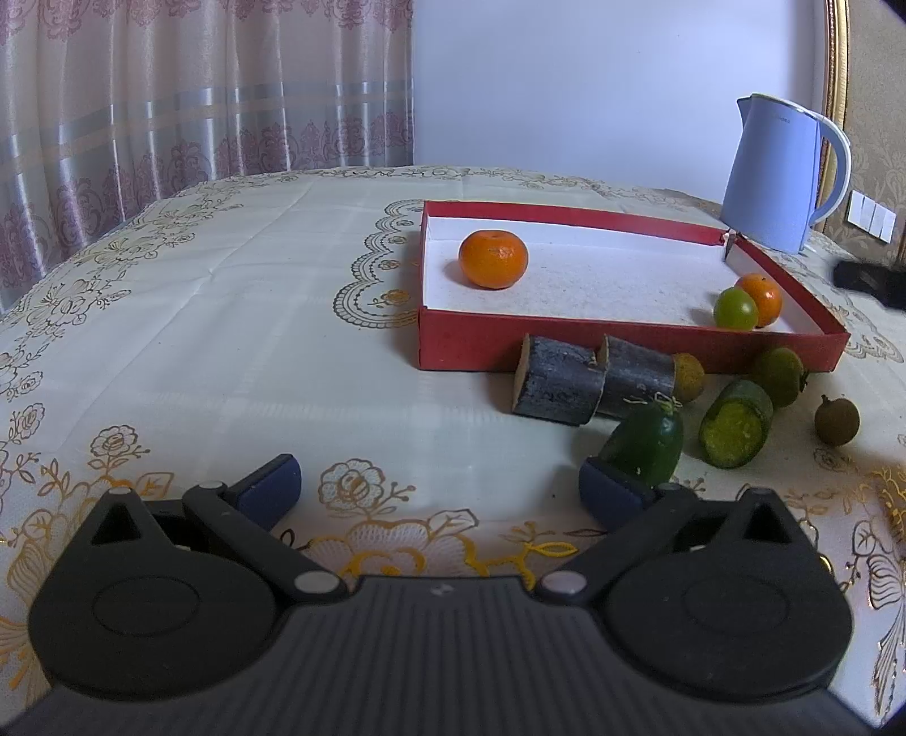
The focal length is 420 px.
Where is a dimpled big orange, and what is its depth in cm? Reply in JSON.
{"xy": [492, 256], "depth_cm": 26.0}
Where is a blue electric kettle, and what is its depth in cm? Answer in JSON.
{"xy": [772, 187], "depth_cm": 42.7}
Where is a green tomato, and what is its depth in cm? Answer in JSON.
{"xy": [734, 307], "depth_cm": 23.1}
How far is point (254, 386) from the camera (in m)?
0.19
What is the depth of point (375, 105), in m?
1.12
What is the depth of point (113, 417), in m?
0.16
